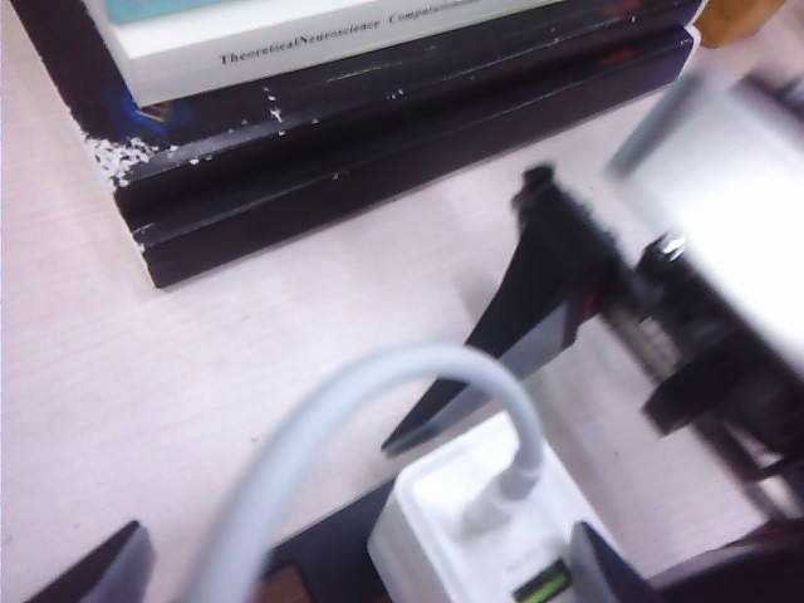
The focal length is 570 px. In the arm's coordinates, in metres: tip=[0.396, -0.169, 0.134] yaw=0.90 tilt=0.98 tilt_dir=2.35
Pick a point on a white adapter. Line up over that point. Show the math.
White adapter: pixel (431, 558)
Spot straight below the gripper: (331, 554)
Error right in the picture ≈ 0.015 m
Error up in the picture ≈ -0.003 m
Picture right, in the arm's axes = (cos(yaw), sin(yaw)) = (cos(0.90), sin(0.90)) = (0.622, 0.783)
Picture up, in the arm's axes = (-sin(yaw), cos(yaw)) = (-0.783, 0.622)
Move = error right × picture right + error up × picture up = 0.015 × (0.622, 0.783) + (-0.003) × (-0.783, 0.622) = (0.012, 0.010) m
Target = tip + move = (0.396, -0.169) + (0.012, 0.010) = (0.408, -0.159) m
Length of the move = √(0.012² + 0.010²) = 0.016 m
Lined up to begin with (within 0.02 m)? 0.016 < 0.02, so yes
